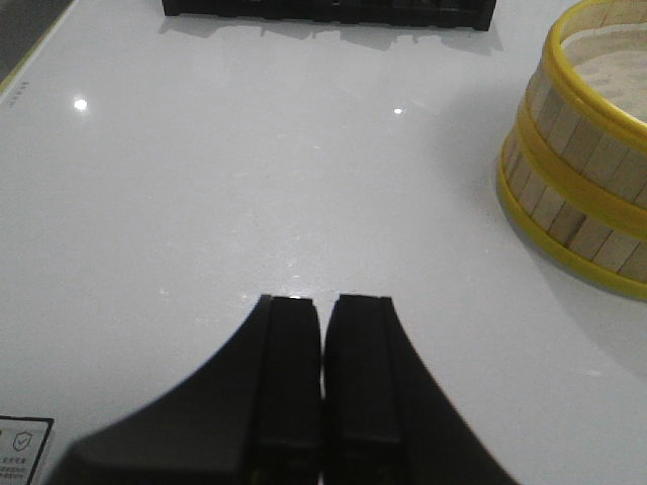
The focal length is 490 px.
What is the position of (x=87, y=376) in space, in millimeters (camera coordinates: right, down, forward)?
(-149, 98, 314)

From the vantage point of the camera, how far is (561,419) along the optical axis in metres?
0.30

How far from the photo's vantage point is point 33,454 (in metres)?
0.28

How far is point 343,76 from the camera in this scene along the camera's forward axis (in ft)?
1.80

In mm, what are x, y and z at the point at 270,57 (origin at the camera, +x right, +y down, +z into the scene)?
(-62, -187, 571)

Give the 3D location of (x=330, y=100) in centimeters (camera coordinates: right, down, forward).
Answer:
(0.6, -12.5, 51.8)

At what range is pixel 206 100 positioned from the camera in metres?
0.51

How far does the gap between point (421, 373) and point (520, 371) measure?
0.27 m

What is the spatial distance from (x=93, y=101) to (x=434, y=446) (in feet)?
1.72

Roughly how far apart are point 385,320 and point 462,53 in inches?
21.65

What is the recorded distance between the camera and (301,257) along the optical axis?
1.250ft

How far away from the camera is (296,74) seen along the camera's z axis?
21.60 inches

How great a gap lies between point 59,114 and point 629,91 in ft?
1.65

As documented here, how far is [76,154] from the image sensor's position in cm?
45.2

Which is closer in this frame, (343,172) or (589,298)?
(589,298)

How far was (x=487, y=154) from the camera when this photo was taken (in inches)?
18.42

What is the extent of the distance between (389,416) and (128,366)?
11.19 inches

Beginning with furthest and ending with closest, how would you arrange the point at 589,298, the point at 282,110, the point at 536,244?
the point at 282,110, the point at 536,244, the point at 589,298

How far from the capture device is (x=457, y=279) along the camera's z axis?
14.62 inches

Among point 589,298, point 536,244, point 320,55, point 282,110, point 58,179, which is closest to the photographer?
point 589,298

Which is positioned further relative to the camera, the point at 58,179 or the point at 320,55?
the point at 320,55

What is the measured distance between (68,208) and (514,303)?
0.36 meters
